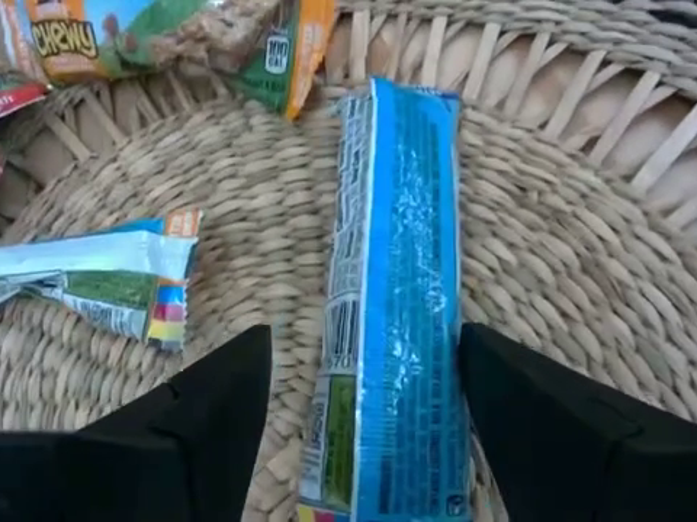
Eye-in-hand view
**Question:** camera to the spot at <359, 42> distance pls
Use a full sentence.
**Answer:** The spot at <359, 42> appears at a camera distance of 6.6 inches.

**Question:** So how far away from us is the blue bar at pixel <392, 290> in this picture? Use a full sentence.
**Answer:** The distance between the lens and the blue bar at pixel <392, 290> is 4.2 inches.

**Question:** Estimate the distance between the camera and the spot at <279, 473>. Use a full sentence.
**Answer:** Measured from the camera, the spot at <279, 473> is 4.8 inches away.

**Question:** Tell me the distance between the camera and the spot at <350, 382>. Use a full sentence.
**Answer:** The camera is separated from the spot at <350, 382> by 4.0 inches.

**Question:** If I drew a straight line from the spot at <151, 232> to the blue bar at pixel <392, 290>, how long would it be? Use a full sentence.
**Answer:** A straight line from the spot at <151, 232> to the blue bar at pixel <392, 290> would be 3.0 inches long.

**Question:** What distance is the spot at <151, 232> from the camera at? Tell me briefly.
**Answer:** The depth at the spot at <151, 232> is 5.4 inches.

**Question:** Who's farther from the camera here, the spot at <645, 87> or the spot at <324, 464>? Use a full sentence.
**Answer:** Depth comparison of the spot at <645, 87> and the spot at <324, 464>: the farther is the spot at <645, 87>.

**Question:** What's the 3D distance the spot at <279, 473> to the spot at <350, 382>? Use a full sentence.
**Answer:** The spot at <279, 473> and the spot at <350, 382> sit about 1.6 inches from each other.

